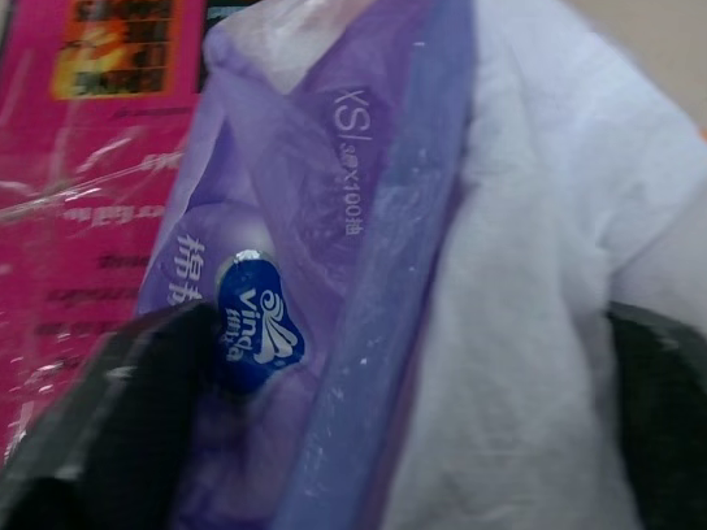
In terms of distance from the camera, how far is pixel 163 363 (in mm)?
77

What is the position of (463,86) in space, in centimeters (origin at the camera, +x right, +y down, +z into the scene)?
(2.0, -3.2, 9.1)

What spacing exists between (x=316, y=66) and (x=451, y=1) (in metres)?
0.03

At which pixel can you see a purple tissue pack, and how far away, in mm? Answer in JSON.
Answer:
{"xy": [321, 287], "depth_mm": 91}

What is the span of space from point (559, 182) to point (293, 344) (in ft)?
0.19

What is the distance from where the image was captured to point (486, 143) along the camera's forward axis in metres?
0.09

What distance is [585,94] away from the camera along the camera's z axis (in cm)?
10.6

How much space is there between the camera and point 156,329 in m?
0.08

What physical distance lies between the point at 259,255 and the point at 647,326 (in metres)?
0.07

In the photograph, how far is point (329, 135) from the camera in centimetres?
9.9

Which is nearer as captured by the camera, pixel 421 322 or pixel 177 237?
pixel 421 322

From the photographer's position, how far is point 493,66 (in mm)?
98

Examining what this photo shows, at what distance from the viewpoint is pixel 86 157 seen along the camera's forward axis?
0.13 meters

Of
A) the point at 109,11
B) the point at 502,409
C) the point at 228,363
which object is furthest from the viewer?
the point at 109,11

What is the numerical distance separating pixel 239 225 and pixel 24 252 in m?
0.06

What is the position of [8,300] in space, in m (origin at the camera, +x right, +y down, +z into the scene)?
(-0.078, 0.008, 0.111)

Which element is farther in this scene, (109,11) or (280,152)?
(109,11)

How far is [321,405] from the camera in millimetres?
72
